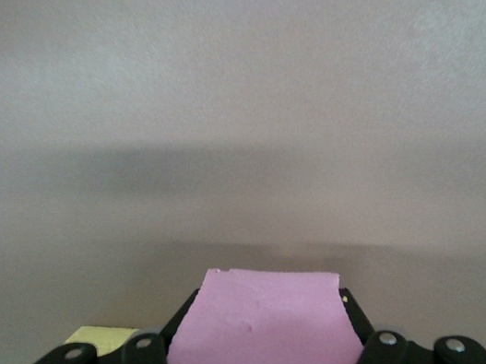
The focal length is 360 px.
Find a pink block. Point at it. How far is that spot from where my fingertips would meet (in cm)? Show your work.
Where the fingertips would meet: pixel (272, 300), depth ≈ 16.4 cm
Pink block: pixel (265, 335), depth ≈ 12.3 cm
Ahead = object depth - fingertip depth = 12.3 - 16.4 = -4.1 cm
Right of the fingertips ≈ 0.0 cm
Down from the fingertips ≈ -0.3 cm
Straight-line distance = sqrt(ahead^2 + right^2 + down^2) = sqrt((-4.1)^2 + 0.0^2 + (-0.3)^2) = 4.1 cm
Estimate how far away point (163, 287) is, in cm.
23.8
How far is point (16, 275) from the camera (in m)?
0.247
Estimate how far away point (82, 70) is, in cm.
21.4
